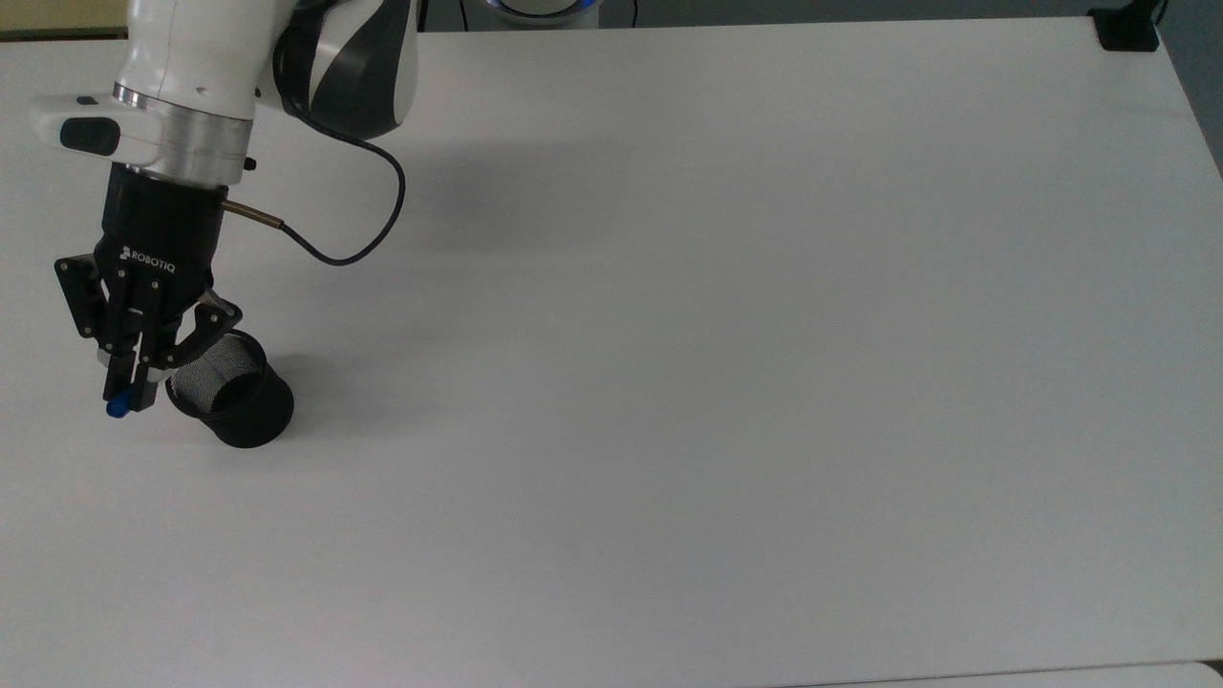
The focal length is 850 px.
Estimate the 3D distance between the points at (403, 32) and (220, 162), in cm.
16.8
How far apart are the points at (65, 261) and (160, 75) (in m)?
0.17
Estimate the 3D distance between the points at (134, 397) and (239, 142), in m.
0.20
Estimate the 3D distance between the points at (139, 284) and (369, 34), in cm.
24.2
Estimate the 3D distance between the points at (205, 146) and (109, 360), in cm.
18.2
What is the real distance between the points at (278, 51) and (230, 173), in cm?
10.1
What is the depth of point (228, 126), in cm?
56.7
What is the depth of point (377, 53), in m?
0.62
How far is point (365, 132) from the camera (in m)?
0.66
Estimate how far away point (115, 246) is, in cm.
59.9
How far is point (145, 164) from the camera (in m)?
0.56
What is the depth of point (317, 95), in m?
0.63
